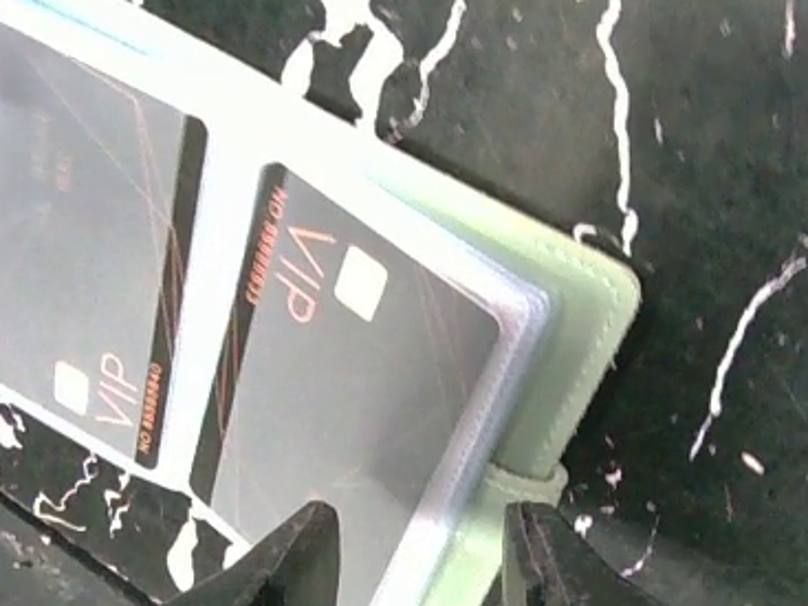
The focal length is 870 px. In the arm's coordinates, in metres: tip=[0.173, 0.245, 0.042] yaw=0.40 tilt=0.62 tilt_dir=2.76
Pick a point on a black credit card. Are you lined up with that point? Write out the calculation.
Black credit card: pixel (95, 161)
Spot straight below the gripper: (448, 485)
Error right in the image ~ -0.080 m
Error up in the image ~ 0.050 m
Image right, in the arm's axes = (cos(yaw), sin(yaw)) = (cos(0.40), sin(0.40)) = (0.921, 0.389)
Image up, in the arm's axes = (-sin(yaw), cos(yaw)) = (-0.389, 0.921)
Move = error right * image right + error up * image up = -0.080 * (0.921, 0.389) + 0.050 * (-0.389, 0.921) = (-0.093, 0.015) m
Goal = tip + move = (0.173, 0.245) + (-0.093, 0.015) = (0.080, 0.260) m
Distance to move = sqrt((-0.093)**2 + 0.015**2) = 0.094 m
Lined up (within 0.02 m)? 0.094 >= 0.02, so no
